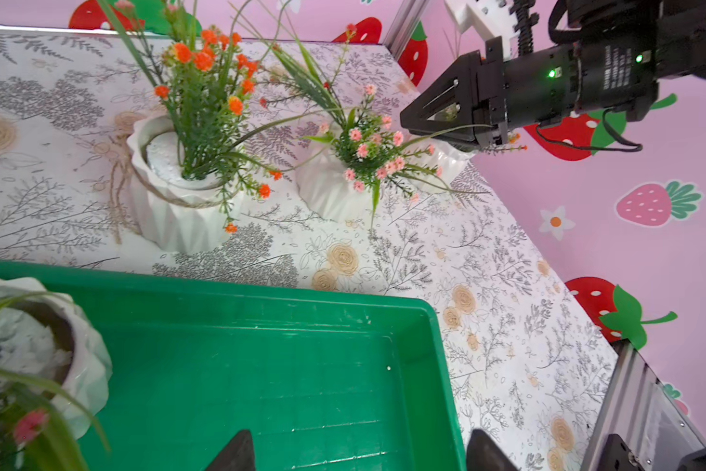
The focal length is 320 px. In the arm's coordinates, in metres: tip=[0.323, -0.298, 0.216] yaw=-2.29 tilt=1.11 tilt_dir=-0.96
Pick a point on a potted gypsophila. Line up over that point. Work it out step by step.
Potted gypsophila: at (86, 365)
Spot straight below the gripper: (252, 468)
Gap right in the image ≈ -0.106 m
Gap up in the image ≈ 0.041 m
Image right, in the arm's axes = (cos(yaw), sin(yaw)) = (cos(-2.29), sin(-2.29)) = (-0.659, -0.752)
Image up, in the arm's axes = (-sin(yaw), cos(yaw)) = (0.752, -0.659)
Move = gap right * image right + gap up * image up = -0.106 * (-0.659, -0.752) + 0.041 * (0.752, -0.659) = (0.101, 0.053) m
Target = tip + move = (0.323, -0.298) + (0.101, 0.053) = (0.424, -0.245) m
Length of the move = sqrt(0.101^2 + 0.053^2) = 0.114 m
Lined up to begin with (within 0.02 m)? 0.114 >= 0.02, so no
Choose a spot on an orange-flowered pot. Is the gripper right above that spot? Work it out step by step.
Orange-flowered pot: at (173, 217)
Spot straight below the gripper: (252, 468)
Gap right in the image ≈ -0.097 m
Gap up in the image ≈ 0.153 m
Image right, in the arm's axes = (cos(yaw), sin(yaw)) = (cos(-2.29), sin(-2.29)) = (-0.659, -0.752)
Image up, in the arm's axes = (-sin(yaw), cos(yaw)) = (0.752, -0.659)
Move = gap right * image right + gap up * image up = -0.097 * (-0.659, -0.752) + 0.153 * (0.752, -0.659) = (0.179, -0.028) m
Target = tip + move = (0.323, -0.298) + (0.179, -0.028) = (0.502, -0.326) m
Length of the move = sqrt(0.179^2 + (-0.028)^2) = 0.181 m
Lined up (within 0.02 m)? 0.181 >= 0.02, so no
